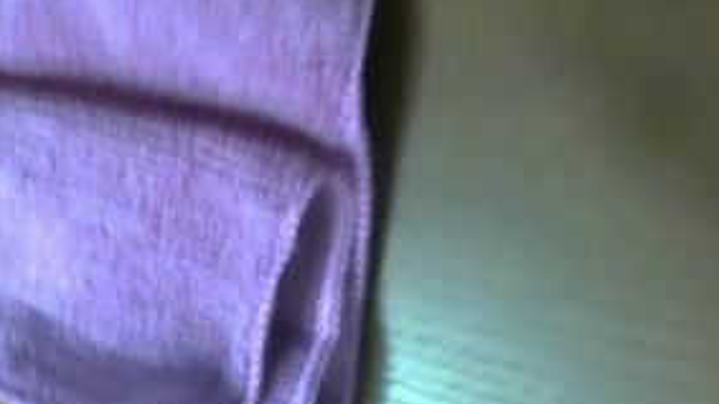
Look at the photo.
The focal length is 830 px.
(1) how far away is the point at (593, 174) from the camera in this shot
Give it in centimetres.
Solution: 16.7
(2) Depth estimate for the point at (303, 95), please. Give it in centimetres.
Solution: 18.4
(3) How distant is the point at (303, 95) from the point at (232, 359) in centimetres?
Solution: 6.3
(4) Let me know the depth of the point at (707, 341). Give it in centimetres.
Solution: 16.1
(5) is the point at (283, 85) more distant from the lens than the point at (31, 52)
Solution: No.
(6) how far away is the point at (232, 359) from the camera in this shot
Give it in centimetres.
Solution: 18.8
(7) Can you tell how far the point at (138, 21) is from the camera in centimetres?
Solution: 20.0
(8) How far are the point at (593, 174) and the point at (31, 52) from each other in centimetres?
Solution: 14.9
